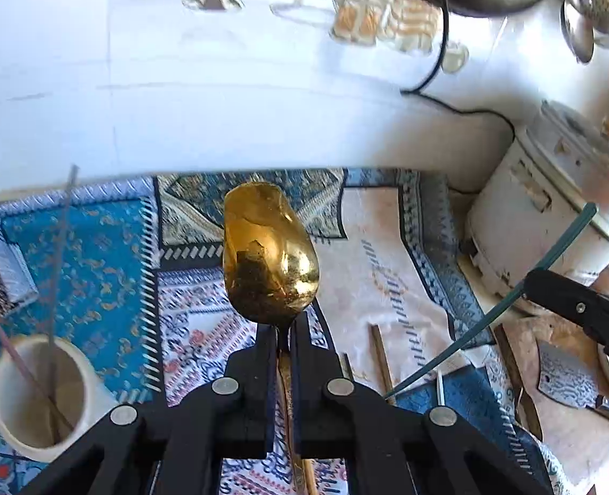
1. I'm trying to figure out how much farther back the patterned cloth at [102, 270] is than the gold spoon at [269, 264]. Any idea?
A) 12.2 centimeters B) 21.6 centimeters C) 67.3 centimeters D) 38.1 centimeters
B
2. Checking: how far is the spot at pixel [83, 246] from my camera right now?
A) 58.4 centimeters B) 32.8 centimeters
B
3. Which is closer: the spot at pixel [389, 139], the white cup at [37, 401]?
A) the white cup at [37, 401] B) the spot at pixel [389, 139]
A
